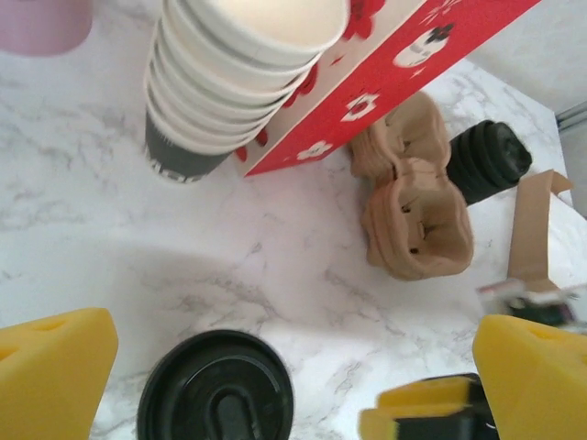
Determine the additional camera distance of pixel <459, 153> over the lid at <215, 392>.
Around 24.7 cm, I think.

What is the distance between the camera and pixel <524, 102>?
71.2 cm, roughly.

Report the depth value at pixel <555, 130>.
74.3 cm, roughly.

What's the front-to-back distance from pixel <238, 17> to pixel <216, 226>, relative to the camera?
18.3 cm more distance.

